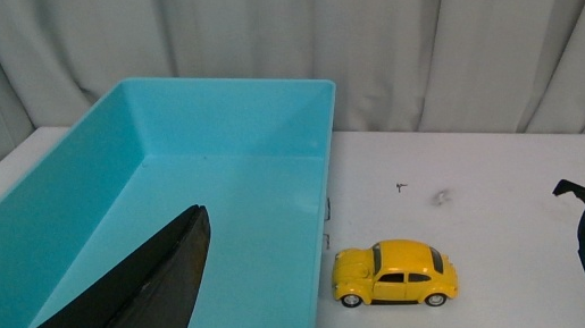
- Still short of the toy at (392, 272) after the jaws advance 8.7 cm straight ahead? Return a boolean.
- True
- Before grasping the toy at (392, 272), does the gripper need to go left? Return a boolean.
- False
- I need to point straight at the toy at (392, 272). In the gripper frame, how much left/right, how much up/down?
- Right 3.0 cm; down 22.3 cm
